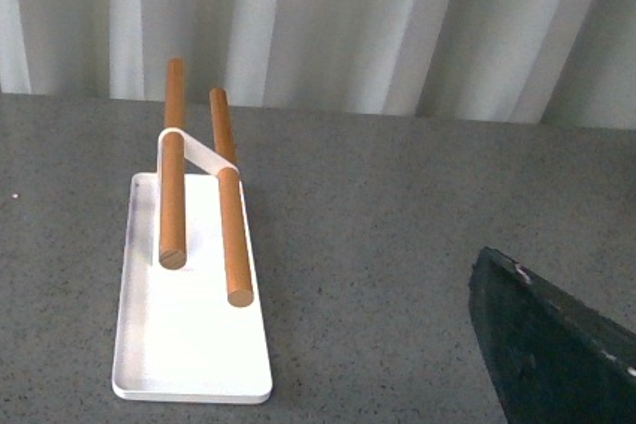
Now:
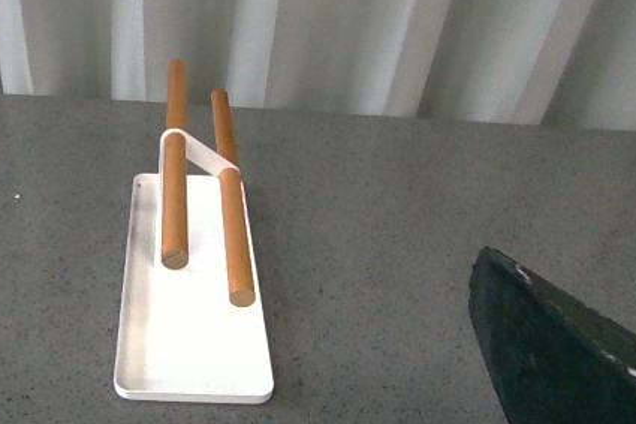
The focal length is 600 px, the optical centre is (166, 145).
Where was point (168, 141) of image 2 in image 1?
[166, 140]
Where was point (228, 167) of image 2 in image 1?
[226, 166]
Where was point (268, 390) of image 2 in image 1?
[267, 390]
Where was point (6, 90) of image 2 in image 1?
[4, 89]
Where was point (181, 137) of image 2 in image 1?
[180, 136]
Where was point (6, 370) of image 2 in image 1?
[4, 370]
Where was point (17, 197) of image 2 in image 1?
[15, 196]
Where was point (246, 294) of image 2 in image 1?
[244, 294]
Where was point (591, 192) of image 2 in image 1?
[590, 191]
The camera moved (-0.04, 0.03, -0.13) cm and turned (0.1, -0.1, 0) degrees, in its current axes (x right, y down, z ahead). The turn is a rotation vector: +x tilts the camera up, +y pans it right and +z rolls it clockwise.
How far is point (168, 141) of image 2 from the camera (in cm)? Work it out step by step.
Match in image 1: (166, 140)
Lens distortion: small
Without the rotation = (166, 140) rotated by (-0.1, 0.1, 0) degrees = (167, 141)
Disparity in x = 167 - 168 = -1 px, too small to triangulate
Estimated depth ≈ 41.0 cm
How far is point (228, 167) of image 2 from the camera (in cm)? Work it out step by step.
Match in image 1: (226, 166)
Lens distortion: small
Without the rotation = (226, 166) rotated by (-0.1, 0.1, 0) degrees = (227, 167)
Disparity in x = 227 - 228 = -1 px, too small to triangulate
Estimated depth ≈ 42.8 cm
